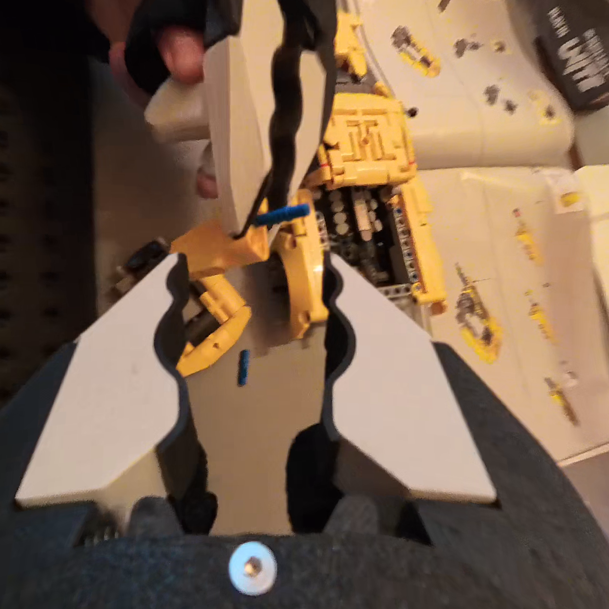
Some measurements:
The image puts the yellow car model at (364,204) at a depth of 10.7 in.
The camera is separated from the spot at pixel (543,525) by 2.5 in.
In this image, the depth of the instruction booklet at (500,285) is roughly 14.3 in.
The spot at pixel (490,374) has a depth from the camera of 13.7 in.
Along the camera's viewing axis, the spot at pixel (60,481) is 2.3 in out.
